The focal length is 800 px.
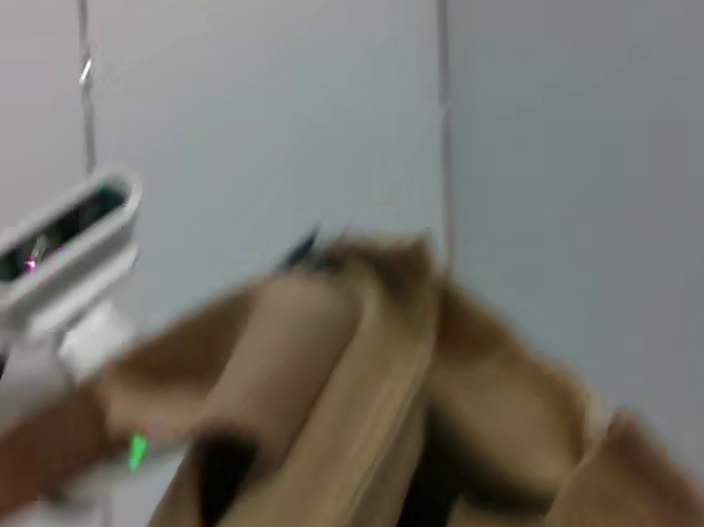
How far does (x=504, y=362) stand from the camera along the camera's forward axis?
239 mm

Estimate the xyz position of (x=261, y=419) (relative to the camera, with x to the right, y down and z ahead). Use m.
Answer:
(-0.020, 0.035, 0.179)

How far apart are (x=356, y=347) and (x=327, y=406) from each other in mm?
18

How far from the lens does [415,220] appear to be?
965 mm

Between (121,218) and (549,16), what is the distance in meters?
0.55

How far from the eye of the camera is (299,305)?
20.0cm

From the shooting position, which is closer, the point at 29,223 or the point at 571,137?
the point at 29,223

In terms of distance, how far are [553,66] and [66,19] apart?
1.578 ft

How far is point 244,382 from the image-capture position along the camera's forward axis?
18.6 cm

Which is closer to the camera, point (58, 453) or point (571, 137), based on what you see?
point (58, 453)

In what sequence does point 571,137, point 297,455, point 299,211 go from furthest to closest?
point 299,211
point 571,137
point 297,455

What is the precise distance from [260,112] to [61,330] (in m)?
0.55

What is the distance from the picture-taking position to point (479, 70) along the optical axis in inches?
35.51

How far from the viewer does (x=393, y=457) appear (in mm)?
196

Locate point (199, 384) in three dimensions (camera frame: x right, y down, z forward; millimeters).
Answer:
(-40, 32, 213)

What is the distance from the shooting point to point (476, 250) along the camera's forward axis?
92.1 cm

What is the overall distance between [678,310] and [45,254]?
491mm

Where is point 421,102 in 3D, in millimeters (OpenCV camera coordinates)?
(83, -194, 960)

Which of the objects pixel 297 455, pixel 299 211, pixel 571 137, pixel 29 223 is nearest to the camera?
pixel 297 455

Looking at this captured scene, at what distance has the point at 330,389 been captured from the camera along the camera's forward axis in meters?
0.19

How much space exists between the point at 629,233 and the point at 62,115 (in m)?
0.56

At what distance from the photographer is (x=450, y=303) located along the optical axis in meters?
0.23
